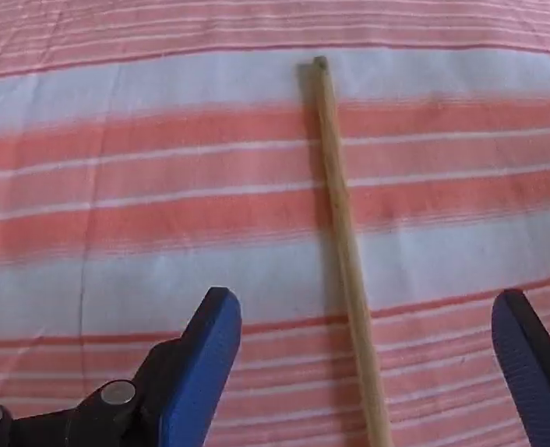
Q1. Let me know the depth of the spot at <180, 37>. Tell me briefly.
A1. Around 7.4 inches.

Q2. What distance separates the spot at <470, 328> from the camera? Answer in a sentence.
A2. I'd say 5.7 inches.

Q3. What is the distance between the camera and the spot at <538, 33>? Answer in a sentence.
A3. I'd estimate 7.7 inches.

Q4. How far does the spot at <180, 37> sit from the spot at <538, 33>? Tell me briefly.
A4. 6.7 inches

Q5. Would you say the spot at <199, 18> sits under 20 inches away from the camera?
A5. Yes

